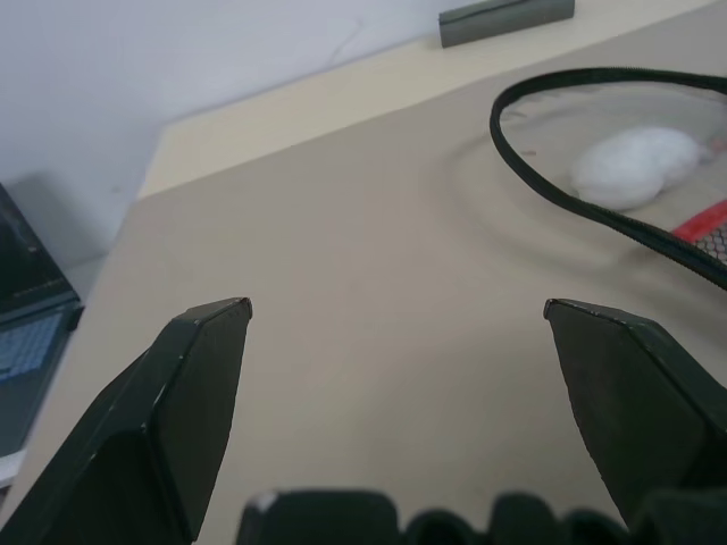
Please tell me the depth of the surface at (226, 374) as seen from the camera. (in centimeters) 8.6 cm
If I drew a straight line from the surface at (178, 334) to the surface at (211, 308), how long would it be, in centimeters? 1.5 cm
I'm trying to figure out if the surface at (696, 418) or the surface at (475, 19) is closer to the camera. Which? the surface at (696, 418)
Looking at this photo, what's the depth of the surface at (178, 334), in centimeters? 7.2 cm
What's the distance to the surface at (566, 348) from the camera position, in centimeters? 9.5 cm
